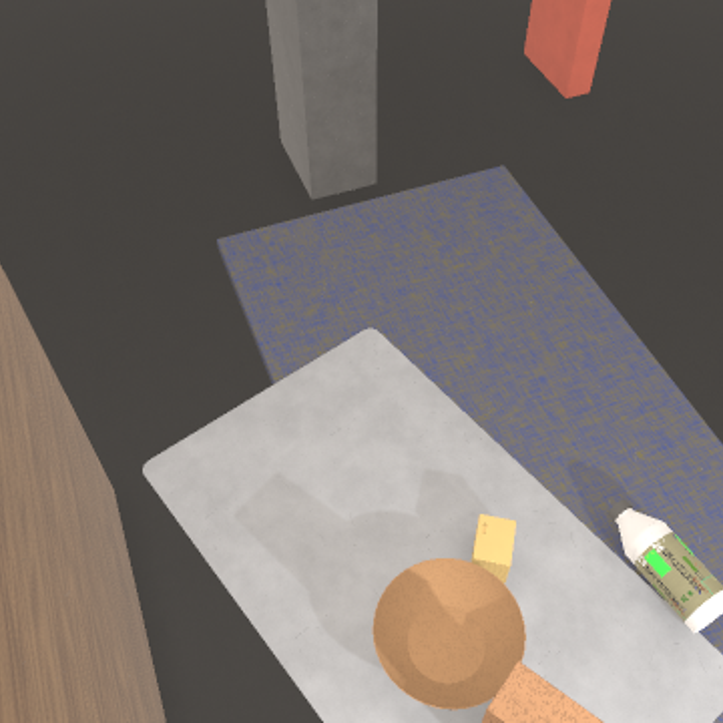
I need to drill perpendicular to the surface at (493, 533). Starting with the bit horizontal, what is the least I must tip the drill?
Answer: Approx. 88°.
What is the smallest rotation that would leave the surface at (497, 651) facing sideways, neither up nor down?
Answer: Approx. 50°.
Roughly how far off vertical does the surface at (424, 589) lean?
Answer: Approx. 47°.
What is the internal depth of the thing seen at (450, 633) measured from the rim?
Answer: Approx. 5 centimeters.
